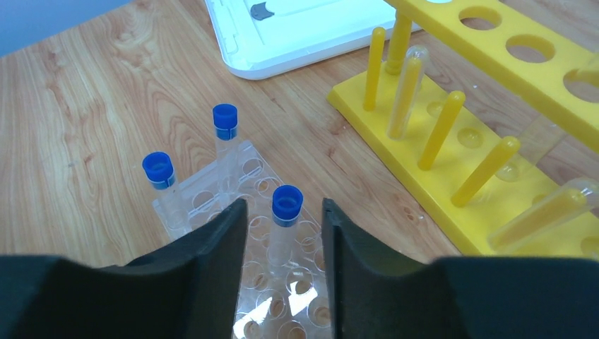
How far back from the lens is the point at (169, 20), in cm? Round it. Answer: 35 cm
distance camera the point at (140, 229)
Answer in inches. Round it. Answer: 9 in
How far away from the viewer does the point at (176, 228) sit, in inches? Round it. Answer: 9 in
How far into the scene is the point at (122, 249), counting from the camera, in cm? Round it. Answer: 22 cm
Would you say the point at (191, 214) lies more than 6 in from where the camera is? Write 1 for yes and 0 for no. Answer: 1
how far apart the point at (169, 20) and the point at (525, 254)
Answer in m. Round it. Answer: 0.40 m
